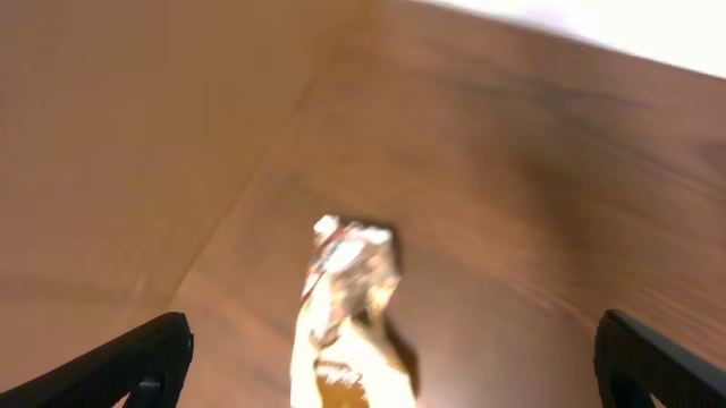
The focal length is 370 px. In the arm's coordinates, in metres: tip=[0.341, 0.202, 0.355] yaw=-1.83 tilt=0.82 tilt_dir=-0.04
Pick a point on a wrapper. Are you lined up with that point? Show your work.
Wrapper: at (348, 373)
Going straight down, the gripper lands at: (433, 334)
Error right in the picture ≈ -0.091 m
Error up in the picture ≈ -0.041 m
Picture right, in the arm's axes = (cos(yaw), sin(yaw)) = (cos(-1.83), sin(-1.83)) = (-0.256, -0.967)
Picture up, in the arm's axes = (-sin(yaw), cos(yaw)) = (0.967, -0.256)
Move = error right × picture right + error up × picture up = -0.091 × (-0.256, -0.967) + (-0.041) × (0.967, -0.256) = (-0.016, 0.098) m
Goal = tip + move = (0.341, 0.202) + (-0.016, 0.098) = (0.325, 0.300) m
Distance to move = √((-0.016)² + 0.098²) = 0.099 m
Lined up (within 0.02 m)? 0.099 ≥ 0.02, so no
